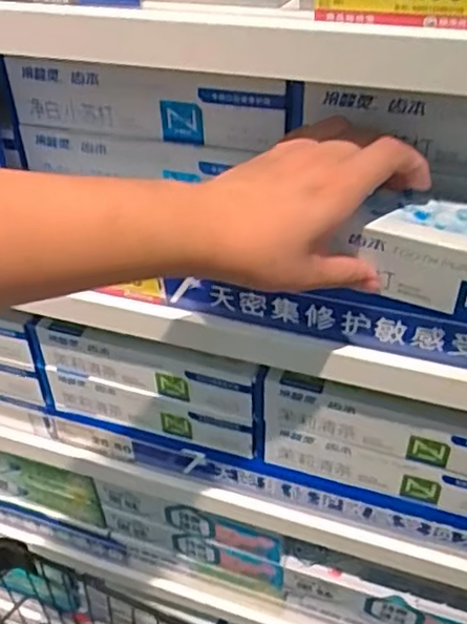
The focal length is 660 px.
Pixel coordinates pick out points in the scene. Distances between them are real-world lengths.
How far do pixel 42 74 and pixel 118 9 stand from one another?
0.472ft

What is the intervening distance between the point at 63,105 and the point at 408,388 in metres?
0.345

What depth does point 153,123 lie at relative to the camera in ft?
1.660

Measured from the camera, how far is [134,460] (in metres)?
0.688

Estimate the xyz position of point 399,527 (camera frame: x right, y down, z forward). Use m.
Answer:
(0.152, 0.198, 0.614)

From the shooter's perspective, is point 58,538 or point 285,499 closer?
point 285,499

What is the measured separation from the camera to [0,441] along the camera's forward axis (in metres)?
0.745

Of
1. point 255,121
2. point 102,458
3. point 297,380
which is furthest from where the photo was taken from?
point 102,458

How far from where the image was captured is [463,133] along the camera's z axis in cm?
44.1

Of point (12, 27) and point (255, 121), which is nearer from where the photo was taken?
point (12, 27)

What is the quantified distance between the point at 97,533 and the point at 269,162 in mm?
594

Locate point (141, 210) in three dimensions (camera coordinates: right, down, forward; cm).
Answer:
(-4.9, -5.4, 35.4)

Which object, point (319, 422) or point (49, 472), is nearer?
point (319, 422)

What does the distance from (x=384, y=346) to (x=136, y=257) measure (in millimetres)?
218

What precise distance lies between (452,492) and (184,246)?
1.149ft

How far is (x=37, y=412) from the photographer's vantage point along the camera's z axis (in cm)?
71.0

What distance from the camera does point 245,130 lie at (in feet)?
1.600

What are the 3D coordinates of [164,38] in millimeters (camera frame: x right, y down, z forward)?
(-40, -157, 380)

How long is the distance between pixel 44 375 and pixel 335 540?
1.084 ft

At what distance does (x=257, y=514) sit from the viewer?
0.662 meters

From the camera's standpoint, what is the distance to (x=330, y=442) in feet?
1.914

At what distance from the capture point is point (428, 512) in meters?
0.586

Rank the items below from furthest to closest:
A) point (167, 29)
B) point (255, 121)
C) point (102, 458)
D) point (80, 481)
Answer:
point (80, 481) > point (102, 458) > point (255, 121) > point (167, 29)
